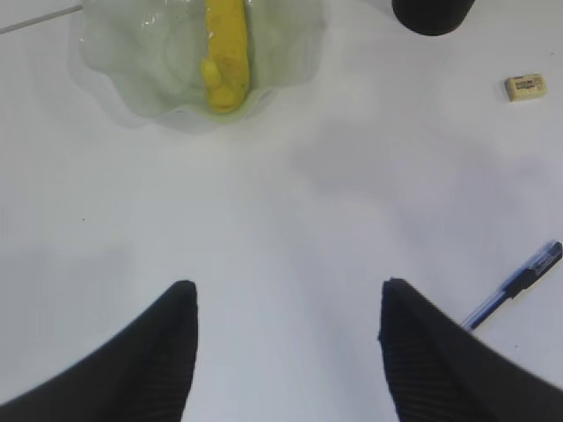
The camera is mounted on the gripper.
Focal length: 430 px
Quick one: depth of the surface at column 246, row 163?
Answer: About 40.5cm
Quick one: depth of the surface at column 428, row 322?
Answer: About 9.2cm
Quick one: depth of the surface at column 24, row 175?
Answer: About 39.8cm
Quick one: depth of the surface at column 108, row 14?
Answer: About 40.5cm
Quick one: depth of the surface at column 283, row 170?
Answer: About 40.3cm
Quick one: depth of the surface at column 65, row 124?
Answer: About 41.4cm
